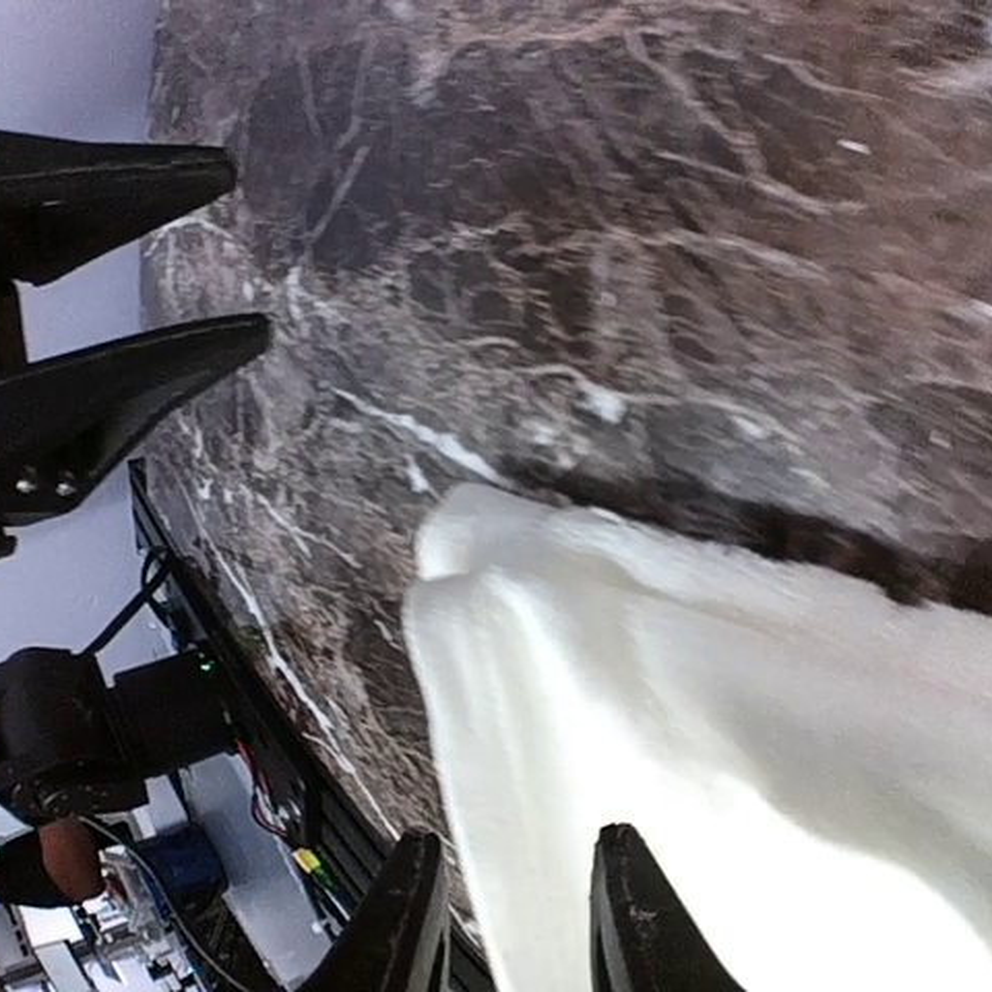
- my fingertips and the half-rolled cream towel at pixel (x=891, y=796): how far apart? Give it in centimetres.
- 5.9 centimetres
